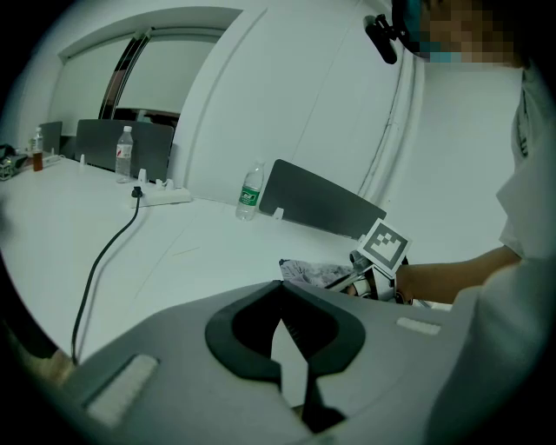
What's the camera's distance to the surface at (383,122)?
60.7 centimetres
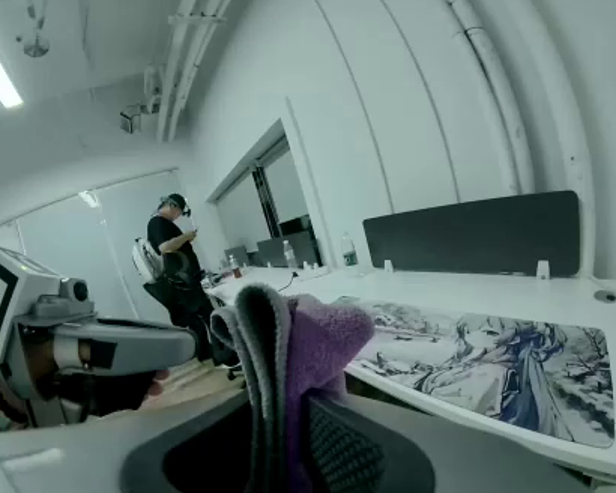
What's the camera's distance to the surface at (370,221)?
102.3 centimetres
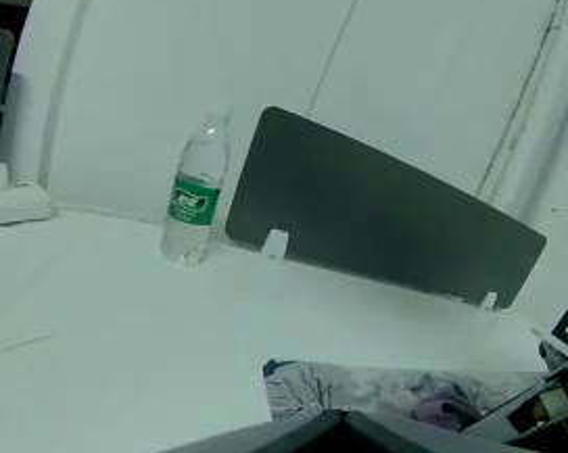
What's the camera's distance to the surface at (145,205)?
62.8 centimetres
